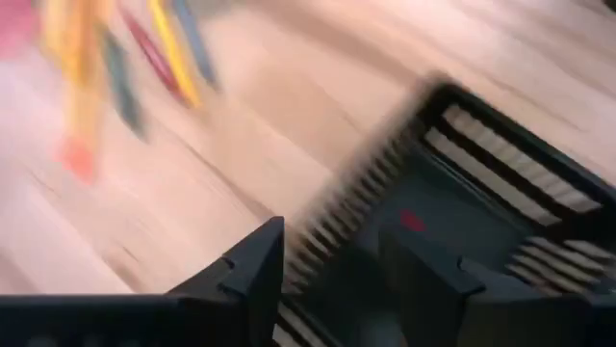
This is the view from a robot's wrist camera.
- Depth estimate for the surface at x=572, y=78, please.
(A) 455 millimeters
(B) 2176 millimeters
(C) 208 millimeters
(D) 995 millimeters
- C
- When you look at this photo, can you tell me which of the two, the surface at x=440, y=85 or the surface at x=291, y=166, is positioned farther away from the camera that took it?
(A) the surface at x=440, y=85
(B) the surface at x=291, y=166
- B
- How far does the camera sit from the surface at x=320, y=259?
(A) 131 millimeters
(B) 191 millimeters
- B
- At what distance from the camera does the surface at x=119, y=160 appear?
(A) 357 millimeters
(B) 577 millimeters
(C) 221 millimeters
(D) 932 millimeters
- C
